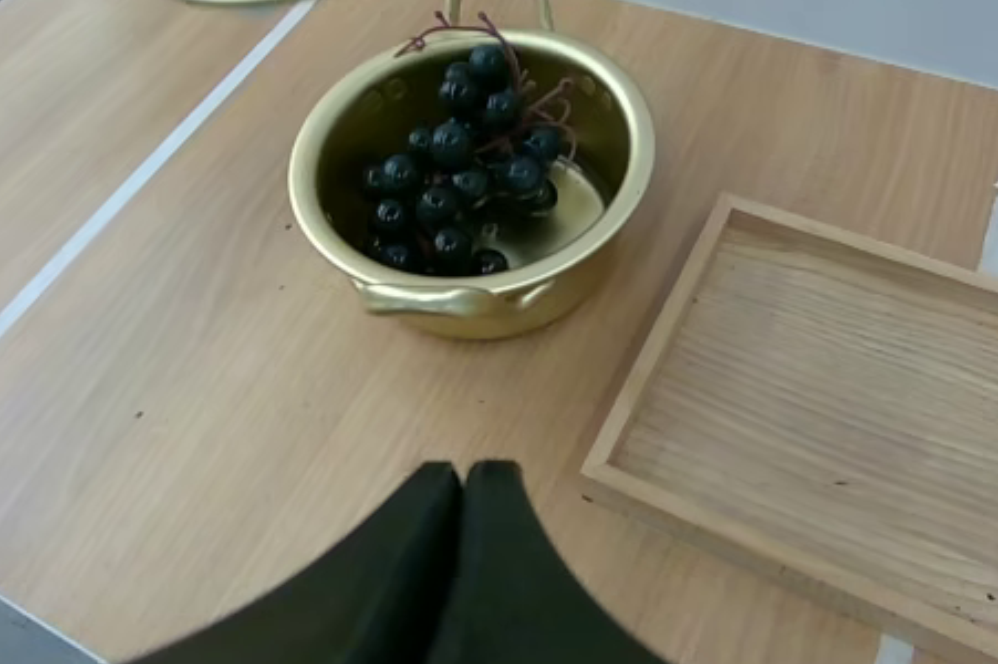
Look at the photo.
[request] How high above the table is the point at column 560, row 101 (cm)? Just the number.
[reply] 5.1
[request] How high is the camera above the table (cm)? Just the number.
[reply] 34.8
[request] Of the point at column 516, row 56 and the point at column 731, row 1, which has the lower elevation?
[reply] point at column 731, row 1
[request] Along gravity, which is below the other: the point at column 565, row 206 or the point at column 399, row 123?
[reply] point at column 565, row 206
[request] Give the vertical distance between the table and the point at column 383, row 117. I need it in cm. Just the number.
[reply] 5.4
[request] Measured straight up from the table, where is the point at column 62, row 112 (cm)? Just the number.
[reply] 0.0
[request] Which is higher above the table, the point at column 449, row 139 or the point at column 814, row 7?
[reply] point at column 449, row 139
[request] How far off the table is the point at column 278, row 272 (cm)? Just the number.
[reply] 0.0
